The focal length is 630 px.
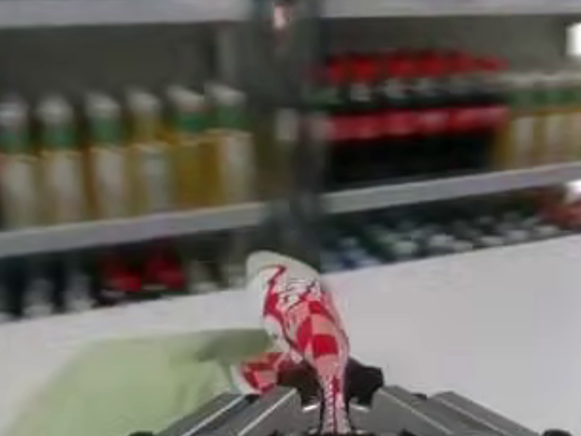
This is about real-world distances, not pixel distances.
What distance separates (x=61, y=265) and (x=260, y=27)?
2.060ft

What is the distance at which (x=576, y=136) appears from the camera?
137.6 cm

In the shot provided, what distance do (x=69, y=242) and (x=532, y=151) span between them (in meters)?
0.96

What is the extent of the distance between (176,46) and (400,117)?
1.700 ft

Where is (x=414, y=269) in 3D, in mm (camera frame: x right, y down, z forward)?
(127, 53, 646)

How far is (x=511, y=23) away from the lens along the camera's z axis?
5.403 ft

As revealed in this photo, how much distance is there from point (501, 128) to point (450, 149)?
0.429 feet

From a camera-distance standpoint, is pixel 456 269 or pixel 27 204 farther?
pixel 27 204

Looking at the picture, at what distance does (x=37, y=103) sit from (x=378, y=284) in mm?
762

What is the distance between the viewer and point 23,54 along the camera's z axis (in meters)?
1.27

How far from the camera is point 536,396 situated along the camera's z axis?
0.43 meters

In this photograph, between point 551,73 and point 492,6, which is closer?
point 492,6

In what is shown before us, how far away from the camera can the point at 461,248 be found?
1327 mm

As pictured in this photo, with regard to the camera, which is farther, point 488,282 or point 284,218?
point 284,218

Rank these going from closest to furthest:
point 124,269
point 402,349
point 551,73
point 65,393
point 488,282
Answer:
point 65,393 < point 402,349 < point 488,282 < point 124,269 < point 551,73

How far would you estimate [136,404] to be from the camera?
423 mm

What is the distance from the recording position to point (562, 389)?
43.6 cm

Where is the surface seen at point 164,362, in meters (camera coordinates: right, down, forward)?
(-0.095, 0.110, 0.475)

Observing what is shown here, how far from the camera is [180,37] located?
4.490 ft

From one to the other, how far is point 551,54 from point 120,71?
115.2cm

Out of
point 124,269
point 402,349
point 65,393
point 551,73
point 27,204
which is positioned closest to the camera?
point 65,393

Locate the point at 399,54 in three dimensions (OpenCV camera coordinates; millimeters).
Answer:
(241, -362, 1398)

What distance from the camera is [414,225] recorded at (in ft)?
4.67
